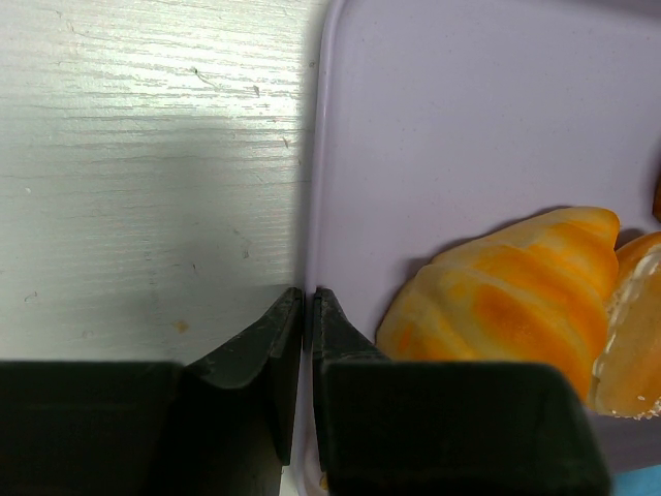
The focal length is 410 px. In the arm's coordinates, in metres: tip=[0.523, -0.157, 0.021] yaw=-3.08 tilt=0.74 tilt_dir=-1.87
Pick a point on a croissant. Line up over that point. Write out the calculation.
Croissant: pixel (520, 293)
Where the gripper would land: (307, 297)
Offset right in the image: about 0.056 m
Offset up in the image: about 0.009 m
Image right, in the arm's axes = (cos(yaw), sin(yaw)) = (cos(-3.08), sin(-3.08)) = (-0.998, -0.062)
Image up, in the arm's axes = (-sin(yaw), cos(yaw)) = (0.062, -0.998)
Move = offset right * image right + offset up * image up = 0.056 * (-0.998, -0.062) + 0.009 * (0.062, -0.998) = (-0.055, -0.012) m
New position = tip + move = (0.523, -0.157) + (-0.055, -0.012) = (0.468, -0.169) m
Length of the move = sqrt((-0.055)^2 + (-0.012)^2) = 0.056 m
Lined up already (within 0.02 m)? 0.056 >= 0.02, so no
